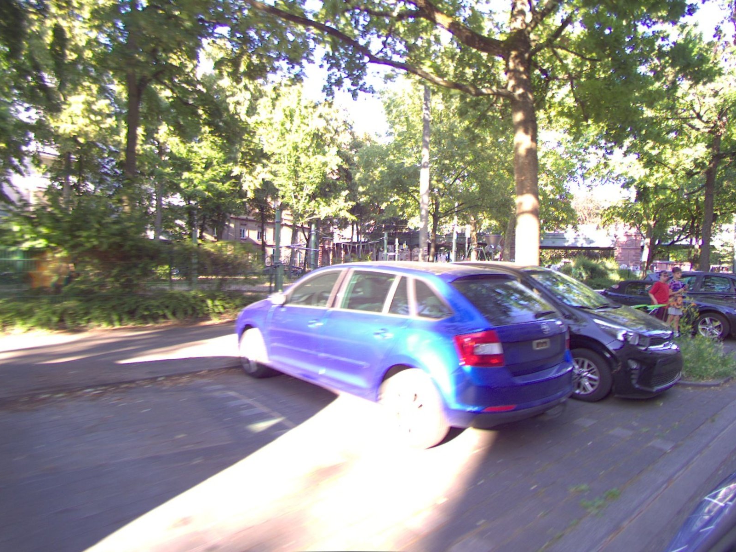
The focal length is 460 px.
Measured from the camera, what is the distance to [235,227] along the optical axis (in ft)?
178

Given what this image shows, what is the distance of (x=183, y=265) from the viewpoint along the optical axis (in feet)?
31.4

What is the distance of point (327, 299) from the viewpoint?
4.66m

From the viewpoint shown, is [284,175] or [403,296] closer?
[403,296]

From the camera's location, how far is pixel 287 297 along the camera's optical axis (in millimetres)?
5167

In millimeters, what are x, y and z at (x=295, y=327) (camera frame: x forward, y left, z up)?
(4882, 780, -529)

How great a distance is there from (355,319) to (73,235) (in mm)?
6696

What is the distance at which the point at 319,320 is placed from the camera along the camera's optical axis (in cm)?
456

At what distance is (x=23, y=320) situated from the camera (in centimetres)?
738

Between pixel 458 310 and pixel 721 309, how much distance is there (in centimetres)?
1012

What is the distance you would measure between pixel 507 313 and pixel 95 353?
532 cm

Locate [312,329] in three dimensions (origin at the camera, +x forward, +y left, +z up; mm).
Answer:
(4631, 569, -518)

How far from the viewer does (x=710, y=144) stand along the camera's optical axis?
1642 centimetres

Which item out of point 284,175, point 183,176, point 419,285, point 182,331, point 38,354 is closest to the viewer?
point 419,285

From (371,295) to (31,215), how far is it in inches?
288

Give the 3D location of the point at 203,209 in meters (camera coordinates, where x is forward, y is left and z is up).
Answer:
(21.36, 7.81, 3.03)

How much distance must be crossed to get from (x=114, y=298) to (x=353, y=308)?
20.1ft

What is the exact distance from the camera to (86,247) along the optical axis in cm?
806

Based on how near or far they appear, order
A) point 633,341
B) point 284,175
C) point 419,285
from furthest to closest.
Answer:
1. point 284,175
2. point 633,341
3. point 419,285

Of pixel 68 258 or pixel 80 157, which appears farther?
pixel 80 157

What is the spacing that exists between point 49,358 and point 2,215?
10.4 feet

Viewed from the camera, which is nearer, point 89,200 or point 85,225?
point 85,225

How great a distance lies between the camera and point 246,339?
5.78 m
